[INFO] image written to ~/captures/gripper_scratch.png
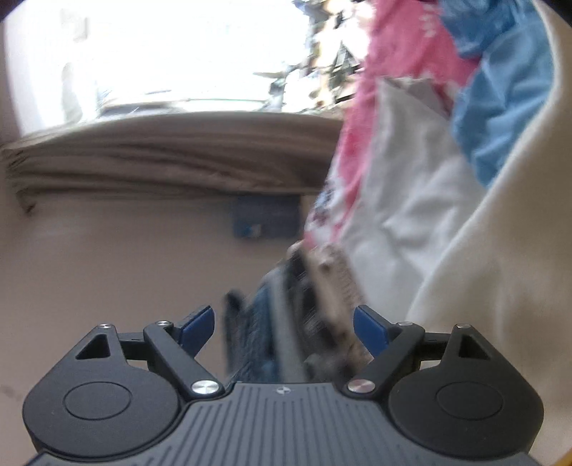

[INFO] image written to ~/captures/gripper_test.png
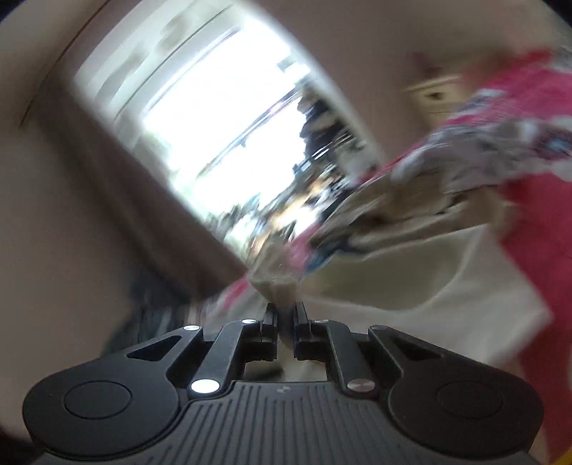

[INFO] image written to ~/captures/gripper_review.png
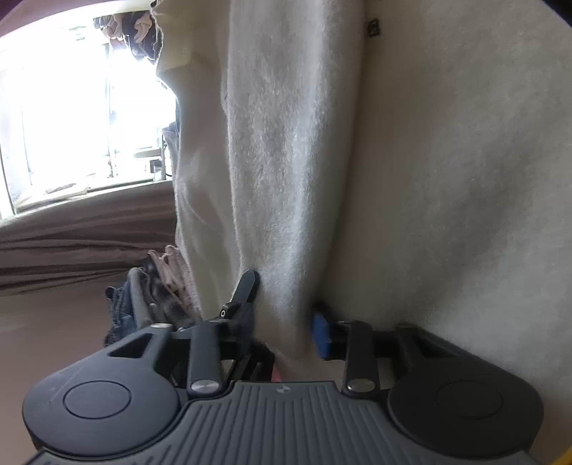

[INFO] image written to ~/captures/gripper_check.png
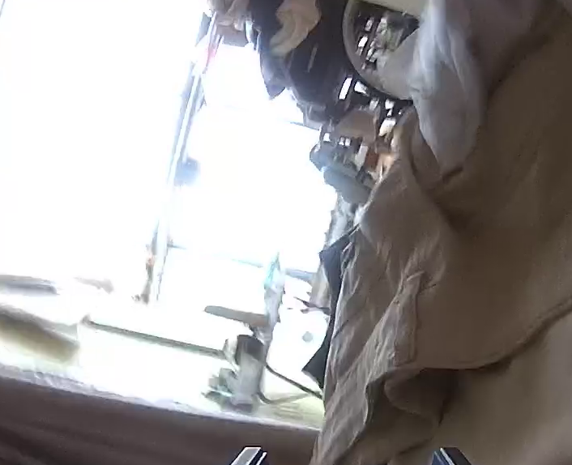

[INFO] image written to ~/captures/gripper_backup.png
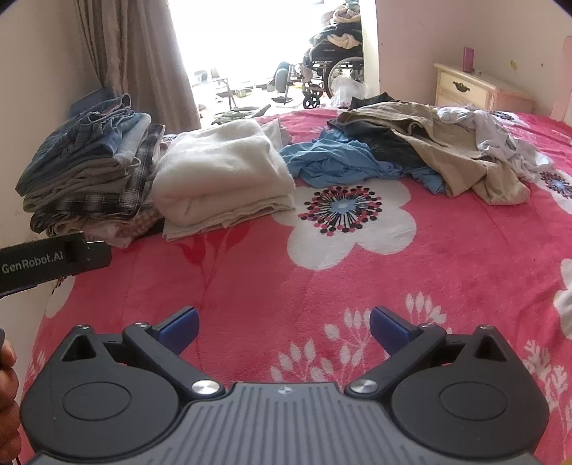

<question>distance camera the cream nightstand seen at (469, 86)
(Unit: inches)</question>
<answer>42.1 inches</answer>
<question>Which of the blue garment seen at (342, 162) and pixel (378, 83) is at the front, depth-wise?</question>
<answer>the blue garment seen at (342, 162)</answer>
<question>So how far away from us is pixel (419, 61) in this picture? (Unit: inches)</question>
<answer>53.3 inches</answer>
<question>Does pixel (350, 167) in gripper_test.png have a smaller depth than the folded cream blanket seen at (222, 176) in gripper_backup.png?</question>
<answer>no</answer>
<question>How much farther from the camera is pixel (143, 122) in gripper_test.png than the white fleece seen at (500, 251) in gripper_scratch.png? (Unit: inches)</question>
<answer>89.4 inches</answer>
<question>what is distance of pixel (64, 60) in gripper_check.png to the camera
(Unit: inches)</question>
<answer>117.6 inches</answer>
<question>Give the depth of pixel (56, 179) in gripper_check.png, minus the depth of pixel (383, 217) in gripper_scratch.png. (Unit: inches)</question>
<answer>110.5 inches</answer>
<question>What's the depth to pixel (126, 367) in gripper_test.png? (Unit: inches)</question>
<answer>2.4 inches</answer>
